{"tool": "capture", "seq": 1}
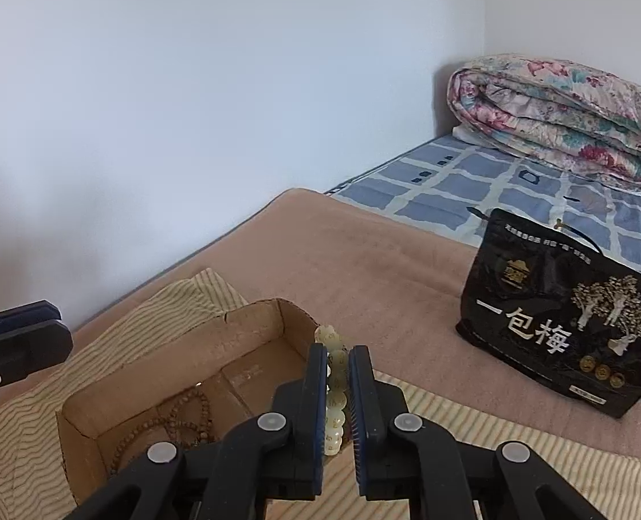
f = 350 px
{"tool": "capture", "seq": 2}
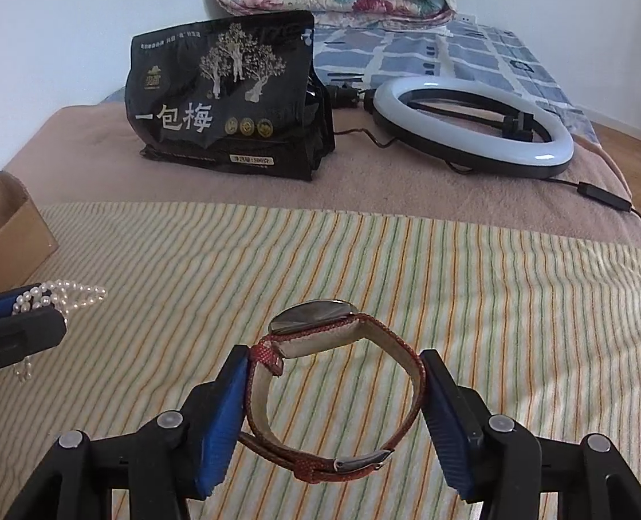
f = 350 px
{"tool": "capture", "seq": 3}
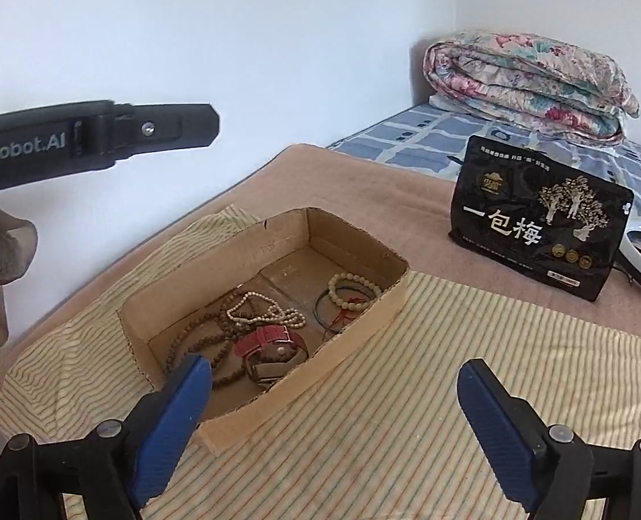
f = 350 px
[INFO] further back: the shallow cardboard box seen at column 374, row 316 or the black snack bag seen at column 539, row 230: The black snack bag.
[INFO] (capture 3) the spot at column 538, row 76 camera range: 837 millimeters.
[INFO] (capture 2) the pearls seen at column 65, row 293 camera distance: 127 millimeters.
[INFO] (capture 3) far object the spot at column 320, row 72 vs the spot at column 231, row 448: The spot at column 320, row 72.
